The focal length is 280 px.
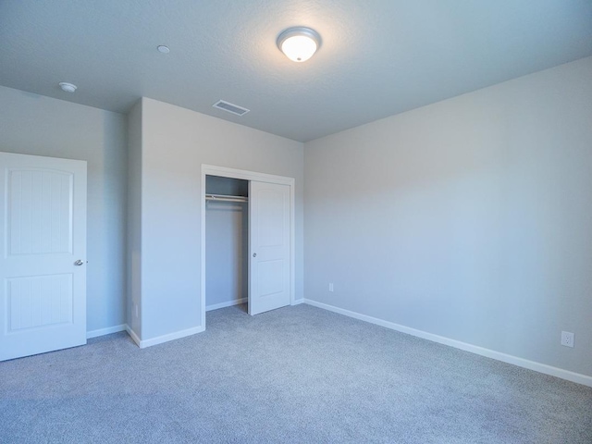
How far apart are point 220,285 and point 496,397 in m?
3.72

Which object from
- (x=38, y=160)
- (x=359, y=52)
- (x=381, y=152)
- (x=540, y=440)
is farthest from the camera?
(x=381, y=152)

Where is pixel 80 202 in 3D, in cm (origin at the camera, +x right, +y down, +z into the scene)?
(-239, -22, 314)

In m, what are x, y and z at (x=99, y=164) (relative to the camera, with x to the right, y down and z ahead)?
(-2.39, -0.70, 3.44)

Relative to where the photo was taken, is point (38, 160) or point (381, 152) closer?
point (38, 160)

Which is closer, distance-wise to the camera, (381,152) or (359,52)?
(359,52)

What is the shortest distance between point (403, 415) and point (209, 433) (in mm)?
1342

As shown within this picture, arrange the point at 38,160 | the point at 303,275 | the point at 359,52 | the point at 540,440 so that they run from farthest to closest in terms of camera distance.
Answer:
the point at 303,275, the point at 38,160, the point at 359,52, the point at 540,440

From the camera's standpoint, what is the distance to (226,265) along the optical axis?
4727 millimetres

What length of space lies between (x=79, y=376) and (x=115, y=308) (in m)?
1.14

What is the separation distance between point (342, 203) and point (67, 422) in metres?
3.66

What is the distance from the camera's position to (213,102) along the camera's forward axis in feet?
10.8

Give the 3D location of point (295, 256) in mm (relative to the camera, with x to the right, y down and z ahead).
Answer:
(-8, 587, 4797)

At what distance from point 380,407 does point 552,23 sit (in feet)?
9.88

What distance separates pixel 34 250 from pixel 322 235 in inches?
140

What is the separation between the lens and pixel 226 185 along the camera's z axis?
4801 millimetres

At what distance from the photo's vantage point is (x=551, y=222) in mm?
2527

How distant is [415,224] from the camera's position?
345cm

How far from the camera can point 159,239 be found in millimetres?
3238

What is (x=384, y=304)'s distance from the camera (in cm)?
375

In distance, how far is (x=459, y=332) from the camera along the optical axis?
3086 mm

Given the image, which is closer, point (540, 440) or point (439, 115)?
point (540, 440)

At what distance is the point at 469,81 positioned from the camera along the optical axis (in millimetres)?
2793
